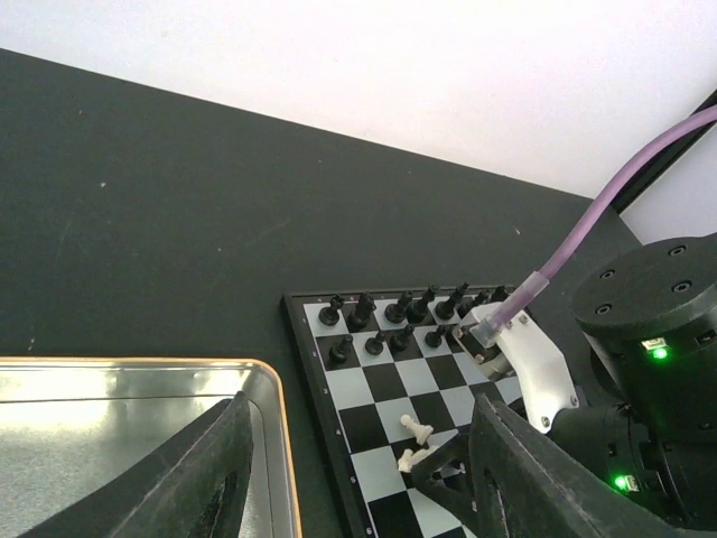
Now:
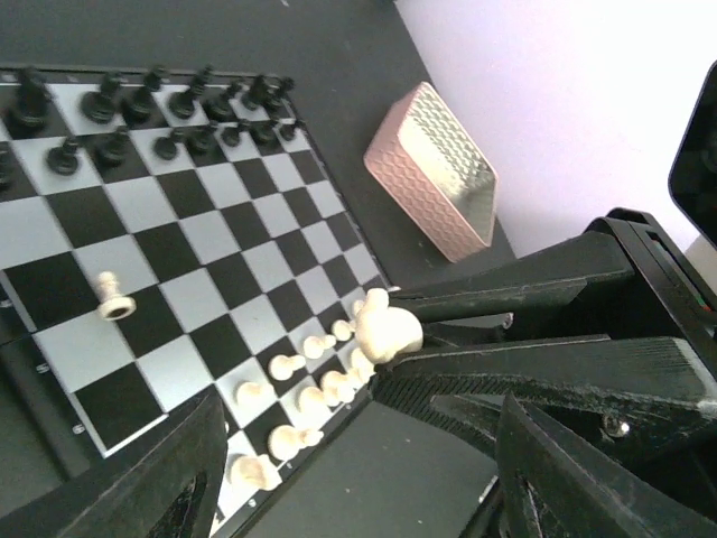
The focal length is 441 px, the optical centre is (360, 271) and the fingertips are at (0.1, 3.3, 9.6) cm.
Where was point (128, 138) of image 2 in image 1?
[412, 332]
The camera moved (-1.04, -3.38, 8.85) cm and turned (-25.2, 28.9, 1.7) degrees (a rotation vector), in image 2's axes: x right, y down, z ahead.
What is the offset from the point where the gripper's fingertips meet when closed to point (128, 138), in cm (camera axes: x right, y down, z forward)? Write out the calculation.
Same point in image 1: (412, 332)
Lens distortion: too large to triangulate
Depth ≈ 24.9 cm
Right of the camera ≈ -13.3 cm
Down from the camera ≈ -7.6 cm
From the fingertips = (right, down, depth) - fingertips = (-13.3, -7.6, 24.9) - (0.1, 3.3, 9.6) = (-13.4, -10.9, 15.3) cm
Would the fingertips close on that exact spot? no
